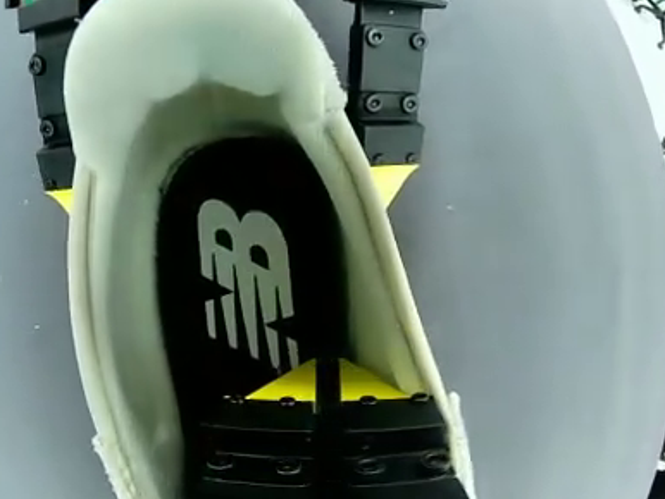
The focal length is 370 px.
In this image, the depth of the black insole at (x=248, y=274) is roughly 4.5in.
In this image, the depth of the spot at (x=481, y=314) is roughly 7.0in.
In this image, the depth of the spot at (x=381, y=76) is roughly 3.9in.
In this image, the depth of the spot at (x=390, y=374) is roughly 4.0in.
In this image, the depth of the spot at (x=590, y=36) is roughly 8.9in.
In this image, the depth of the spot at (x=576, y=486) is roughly 7.9in.
